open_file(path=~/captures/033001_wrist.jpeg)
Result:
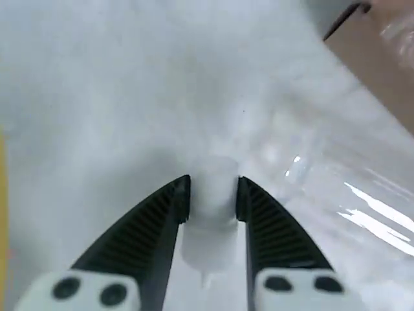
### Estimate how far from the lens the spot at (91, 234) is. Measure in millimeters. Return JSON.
{"value_mm": 180}

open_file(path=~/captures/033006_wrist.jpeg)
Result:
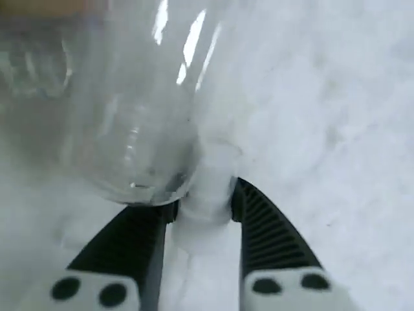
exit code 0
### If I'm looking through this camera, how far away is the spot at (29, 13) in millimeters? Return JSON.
{"value_mm": 104}

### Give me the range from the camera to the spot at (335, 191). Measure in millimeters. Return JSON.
{"value_mm": 136}

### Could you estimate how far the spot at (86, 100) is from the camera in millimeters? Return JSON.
{"value_mm": 119}

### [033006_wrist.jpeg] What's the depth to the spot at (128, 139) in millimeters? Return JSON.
{"value_mm": 126}

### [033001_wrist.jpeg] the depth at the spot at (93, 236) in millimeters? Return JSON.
{"value_mm": 180}

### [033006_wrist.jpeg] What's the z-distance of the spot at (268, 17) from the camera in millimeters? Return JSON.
{"value_mm": 105}

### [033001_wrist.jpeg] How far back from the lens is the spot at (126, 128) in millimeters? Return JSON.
{"value_mm": 172}

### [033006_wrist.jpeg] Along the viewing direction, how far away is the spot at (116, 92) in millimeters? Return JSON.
{"value_mm": 118}

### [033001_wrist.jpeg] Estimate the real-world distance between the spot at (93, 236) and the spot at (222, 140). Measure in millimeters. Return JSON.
{"value_mm": 99}

